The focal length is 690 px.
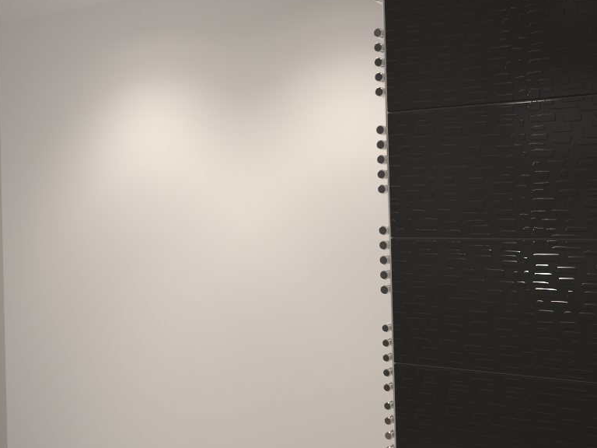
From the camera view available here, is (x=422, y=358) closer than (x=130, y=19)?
Yes

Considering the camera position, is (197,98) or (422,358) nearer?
(422,358)

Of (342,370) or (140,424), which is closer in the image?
(342,370)

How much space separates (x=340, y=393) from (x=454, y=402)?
1539 mm

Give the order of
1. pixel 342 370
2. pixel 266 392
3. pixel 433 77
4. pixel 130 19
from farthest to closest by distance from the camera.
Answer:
pixel 130 19, pixel 266 392, pixel 342 370, pixel 433 77

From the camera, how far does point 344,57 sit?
288 cm

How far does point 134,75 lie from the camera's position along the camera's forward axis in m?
3.48

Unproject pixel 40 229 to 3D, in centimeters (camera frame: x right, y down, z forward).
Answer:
(-142, 3, 388)

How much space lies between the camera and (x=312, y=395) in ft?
10.0

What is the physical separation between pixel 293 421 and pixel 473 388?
177 centimetres

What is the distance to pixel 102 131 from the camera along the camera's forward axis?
3.61m

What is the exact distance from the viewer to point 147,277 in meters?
3.50

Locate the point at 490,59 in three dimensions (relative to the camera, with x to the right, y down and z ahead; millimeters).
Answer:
(399, -341, 1401)

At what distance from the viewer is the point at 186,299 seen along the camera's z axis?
11.1 ft

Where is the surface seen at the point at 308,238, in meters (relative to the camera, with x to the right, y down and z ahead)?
(0.04, 0.06, 3.02)

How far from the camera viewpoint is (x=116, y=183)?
3.58m

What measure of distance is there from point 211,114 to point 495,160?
2.05 metres

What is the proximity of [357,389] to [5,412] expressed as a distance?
1.41m

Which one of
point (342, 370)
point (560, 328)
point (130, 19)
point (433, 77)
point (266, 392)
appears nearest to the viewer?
point (560, 328)

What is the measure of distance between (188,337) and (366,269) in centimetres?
102

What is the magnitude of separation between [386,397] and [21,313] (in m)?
2.24

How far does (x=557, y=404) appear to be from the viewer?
1.37 m

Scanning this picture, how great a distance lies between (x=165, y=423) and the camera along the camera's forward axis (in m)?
3.48
